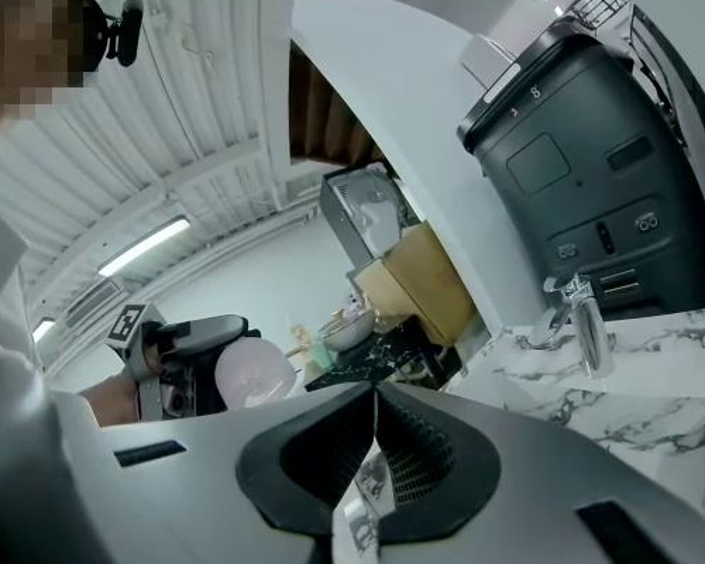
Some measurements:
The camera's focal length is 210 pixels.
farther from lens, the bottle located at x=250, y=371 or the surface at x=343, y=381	The surface at x=343, y=381.
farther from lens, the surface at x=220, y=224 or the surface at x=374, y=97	The surface at x=220, y=224.
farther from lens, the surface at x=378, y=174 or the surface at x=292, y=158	The surface at x=292, y=158.
